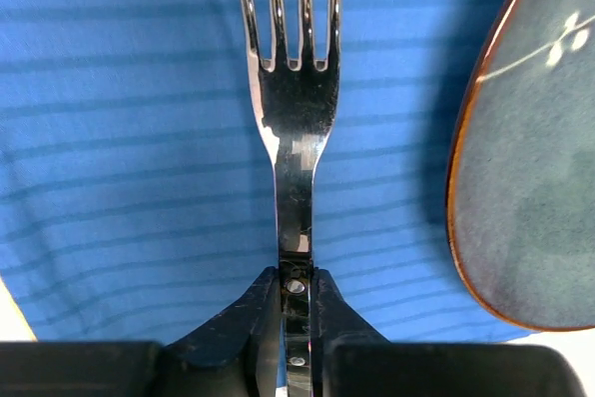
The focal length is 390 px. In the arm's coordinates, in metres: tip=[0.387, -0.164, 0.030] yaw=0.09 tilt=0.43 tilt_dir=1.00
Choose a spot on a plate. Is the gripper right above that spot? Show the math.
Plate: at (549, 190)
Going straight down, the gripper lands at: (297, 277)
Offset right in the picture ≈ 0.112 m
Offset up in the picture ≈ 0.021 m
Picture right, in the arm's axes = (cos(yaw), sin(yaw)) = (cos(0.09), sin(0.09)) = (0.996, 0.090)
Picture up, in the arm's axes = (-sin(yaw), cos(yaw)) = (-0.090, 0.996)
Move = offset right * picture right + offset up * picture up = 0.112 * (0.996, 0.090) + 0.021 * (-0.090, 0.996) = (0.110, 0.031) m
Target = tip + move = (0.387, -0.164) + (0.110, 0.031) = (0.497, -0.133) m
Distance to move = sqrt(0.110^2 + 0.031^2) = 0.114 m
Lined up (within 0.02 m)? 0.114 >= 0.02, so no
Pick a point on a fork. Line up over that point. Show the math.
Fork: at (295, 140)
Going straight down, the gripper lands at: (297, 277)
Offset right in the picture ≈ -0.003 m
Offset up in the picture ≈ 0.057 m
Picture right, in the arm's axes = (cos(yaw), sin(yaw)) = (cos(0.09), sin(0.09)) = (0.996, 0.090)
Picture up, in the arm's axes = (-sin(yaw), cos(yaw)) = (-0.090, 0.996)
Move = offset right * picture right + offset up * picture up = -0.003 * (0.996, 0.090) + 0.057 * (-0.090, 0.996) = (-0.008, 0.057) m
Target = tip + move = (0.387, -0.164) + (-0.008, 0.057) = (0.379, -0.107) m
Distance to move = sqrt((-0.008)^2 + 0.057^2) = 0.058 m
Lined up to begin with (within 0.02 m)? 0.058 >= 0.02, so no
